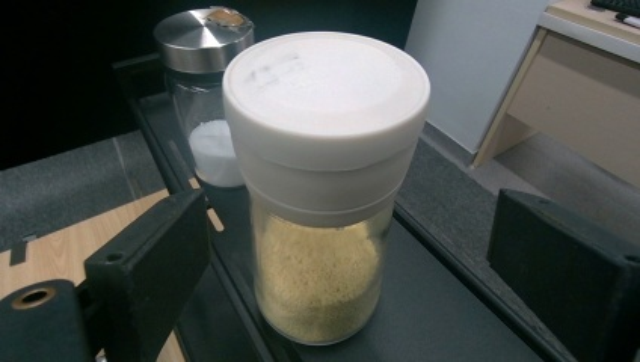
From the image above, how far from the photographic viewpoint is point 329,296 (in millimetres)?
135

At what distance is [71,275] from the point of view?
19.29 inches

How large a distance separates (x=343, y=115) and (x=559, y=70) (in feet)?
5.068

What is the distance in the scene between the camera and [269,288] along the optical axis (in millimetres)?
147

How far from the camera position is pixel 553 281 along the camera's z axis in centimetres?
7.3

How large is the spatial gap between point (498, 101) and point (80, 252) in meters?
1.583

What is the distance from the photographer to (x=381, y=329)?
0.587 feet

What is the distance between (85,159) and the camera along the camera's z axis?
158.8cm

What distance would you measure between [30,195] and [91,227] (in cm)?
123.1

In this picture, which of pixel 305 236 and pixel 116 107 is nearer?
pixel 305 236

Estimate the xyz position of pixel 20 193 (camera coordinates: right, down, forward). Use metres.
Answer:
(-1.311, 0.058, 1.428)

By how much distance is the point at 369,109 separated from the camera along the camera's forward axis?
0.268 feet

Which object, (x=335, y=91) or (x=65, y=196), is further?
(x=65, y=196)

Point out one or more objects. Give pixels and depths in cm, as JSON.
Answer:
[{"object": "white lid", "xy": [325, 187], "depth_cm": 8.6}]

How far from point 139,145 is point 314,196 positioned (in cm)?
182.9

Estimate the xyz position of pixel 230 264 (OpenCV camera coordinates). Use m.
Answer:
(-0.055, 0.052, 0.203)

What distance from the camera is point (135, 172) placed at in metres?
1.527

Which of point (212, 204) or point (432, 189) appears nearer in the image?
point (212, 204)
